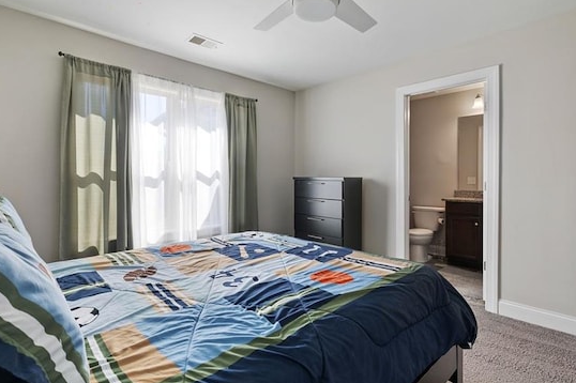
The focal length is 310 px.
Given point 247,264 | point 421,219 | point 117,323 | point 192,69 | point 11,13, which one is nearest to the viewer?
point 117,323

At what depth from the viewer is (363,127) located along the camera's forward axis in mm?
3925

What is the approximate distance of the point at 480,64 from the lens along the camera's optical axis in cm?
303

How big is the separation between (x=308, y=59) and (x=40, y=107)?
2.59m

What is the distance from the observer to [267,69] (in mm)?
3676

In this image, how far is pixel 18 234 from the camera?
964mm

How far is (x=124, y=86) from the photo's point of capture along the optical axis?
282cm

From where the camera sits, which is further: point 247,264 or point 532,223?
point 532,223

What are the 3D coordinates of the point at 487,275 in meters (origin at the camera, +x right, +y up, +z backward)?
(1.85, -0.78, -3.00)

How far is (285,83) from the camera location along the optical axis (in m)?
4.29

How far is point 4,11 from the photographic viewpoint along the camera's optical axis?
2.25 m

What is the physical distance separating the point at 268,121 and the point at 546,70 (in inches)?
114

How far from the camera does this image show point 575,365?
2126mm

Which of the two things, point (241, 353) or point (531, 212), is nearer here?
point (241, 353)

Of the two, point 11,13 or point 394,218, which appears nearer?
point 11,13

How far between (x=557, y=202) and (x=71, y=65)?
13.8ft

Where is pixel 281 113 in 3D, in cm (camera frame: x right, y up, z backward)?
(-11, 113, -448)

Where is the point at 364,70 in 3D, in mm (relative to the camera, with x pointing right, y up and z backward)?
(915, 1471, -3799)

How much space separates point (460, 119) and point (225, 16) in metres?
3.95

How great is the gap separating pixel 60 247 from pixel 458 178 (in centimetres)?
513

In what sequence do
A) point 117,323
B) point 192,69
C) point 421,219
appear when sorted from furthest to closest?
point 421,219
point 192,69
point 117,323

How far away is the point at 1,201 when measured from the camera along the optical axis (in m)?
1.47

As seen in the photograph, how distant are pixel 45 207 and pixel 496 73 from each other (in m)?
4.11
